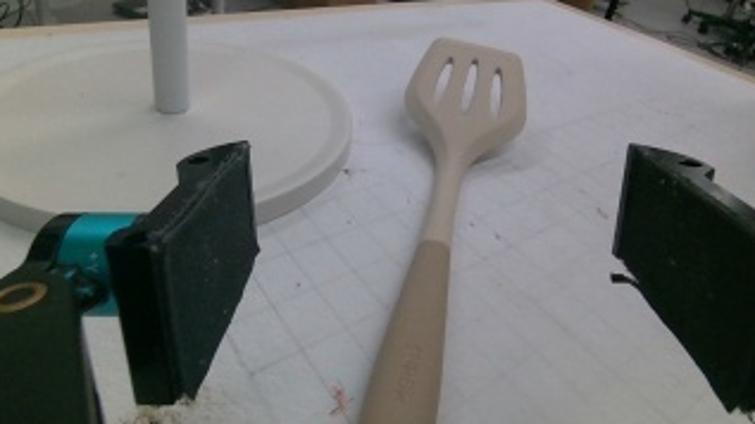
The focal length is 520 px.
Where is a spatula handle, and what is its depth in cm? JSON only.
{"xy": [406, 384], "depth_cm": 17.1}
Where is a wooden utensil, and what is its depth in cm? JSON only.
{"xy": [446, 101], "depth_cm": 32.4}
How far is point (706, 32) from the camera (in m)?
3.266
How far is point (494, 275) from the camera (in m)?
0.239
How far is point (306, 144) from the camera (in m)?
0.293
